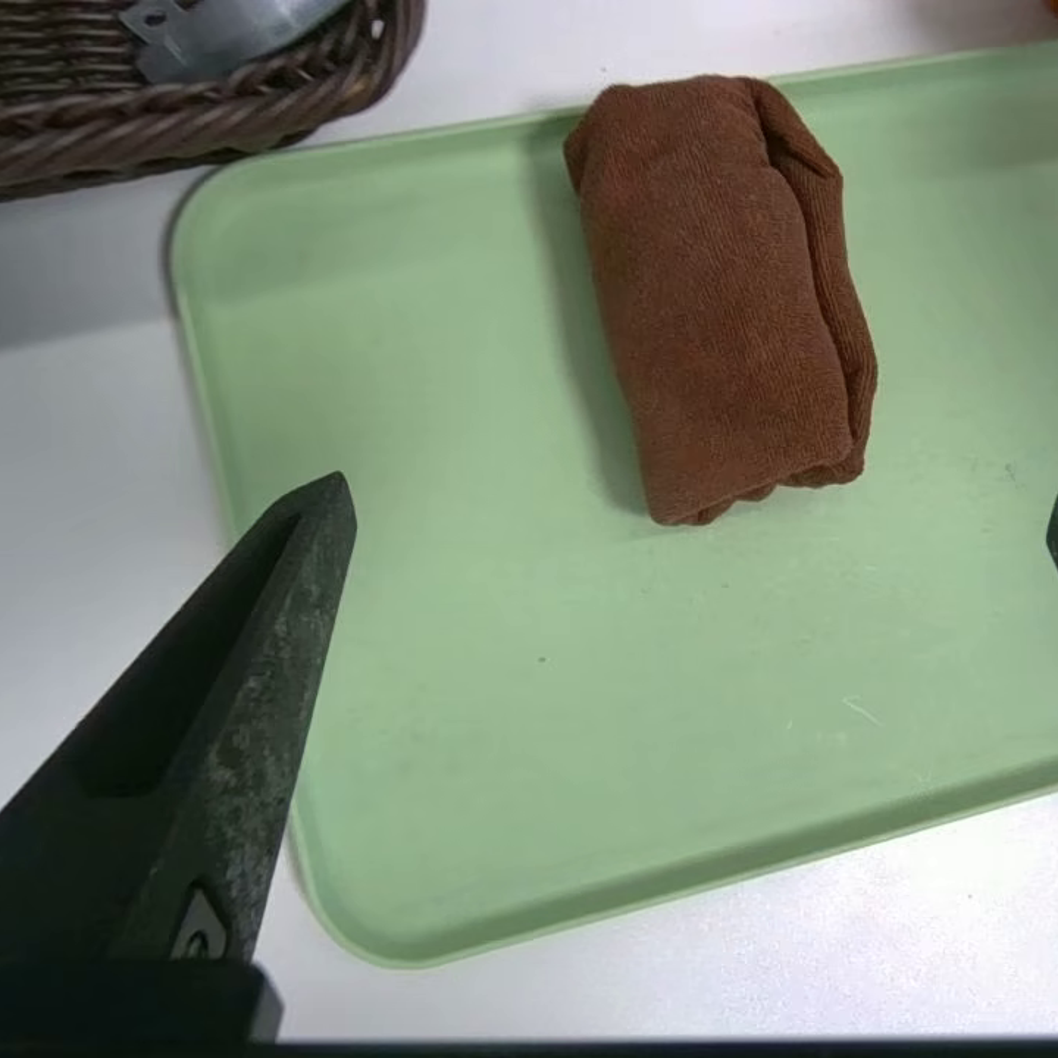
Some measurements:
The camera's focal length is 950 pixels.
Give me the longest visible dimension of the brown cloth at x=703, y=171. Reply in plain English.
The real-world length of the brown cloth at x=703, y=171 comes to approximately 126 mm.
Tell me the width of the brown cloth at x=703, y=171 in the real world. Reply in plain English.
To fit around the brown cloth at x=703, y=171, the fingers should spread 79 mm.
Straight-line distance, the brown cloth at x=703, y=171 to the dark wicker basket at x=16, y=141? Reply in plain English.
From the brown cloth at x=703, y=171 to the dark wicker basket at x=16, y=141 it is 178 mm.
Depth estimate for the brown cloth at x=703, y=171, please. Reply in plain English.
Relative to the camera, the brown cloth at x=703, y=171 sits at a depth of 279 mm.
